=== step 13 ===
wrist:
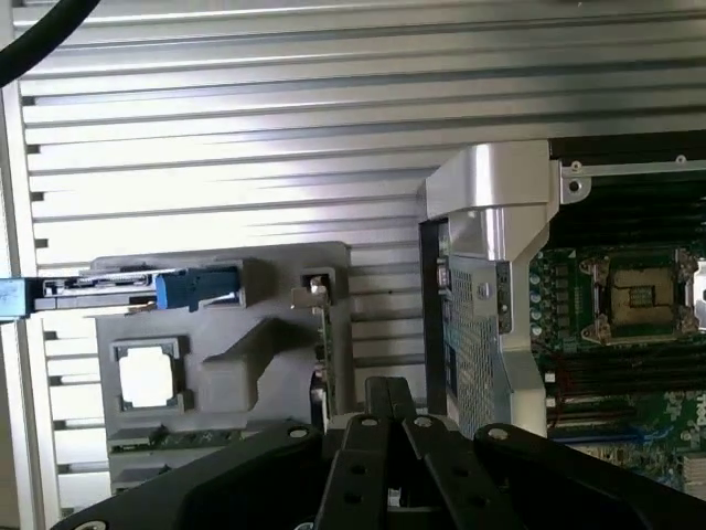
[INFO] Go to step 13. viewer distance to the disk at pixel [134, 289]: 8.6 inches.
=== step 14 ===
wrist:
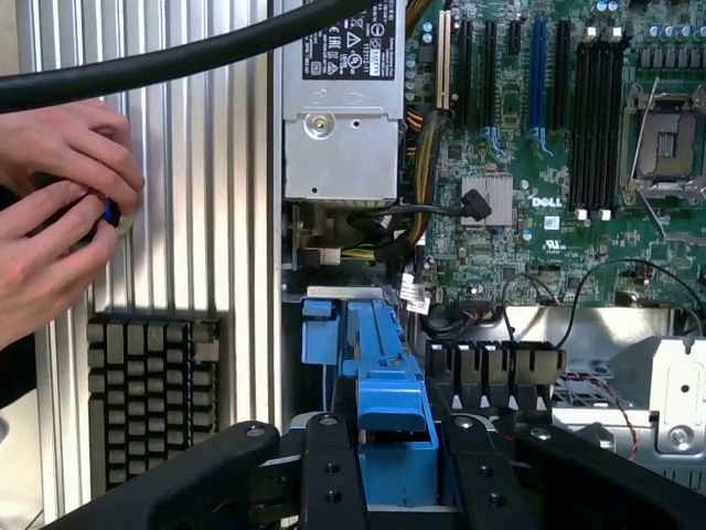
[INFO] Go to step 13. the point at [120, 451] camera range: 13.6 inches.
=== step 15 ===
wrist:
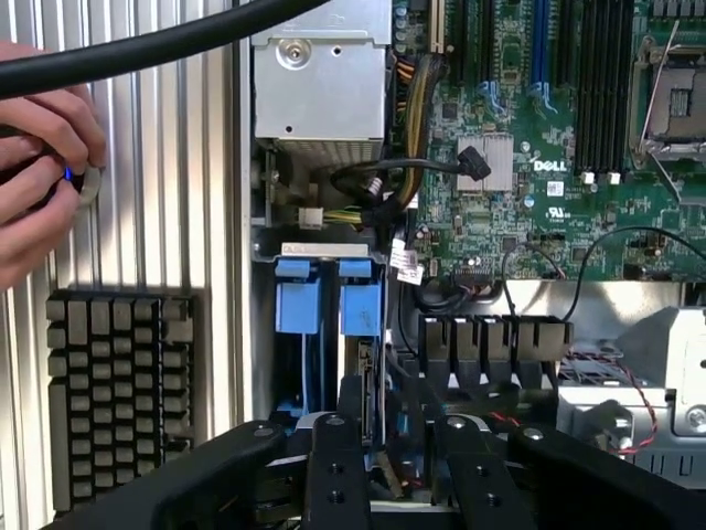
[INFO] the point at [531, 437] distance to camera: 4.1 inches.
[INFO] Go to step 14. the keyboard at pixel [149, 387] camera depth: 15.5 inches.
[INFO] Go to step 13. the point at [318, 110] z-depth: 14.4 inches.
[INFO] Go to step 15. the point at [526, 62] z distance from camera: 13.5 inches.
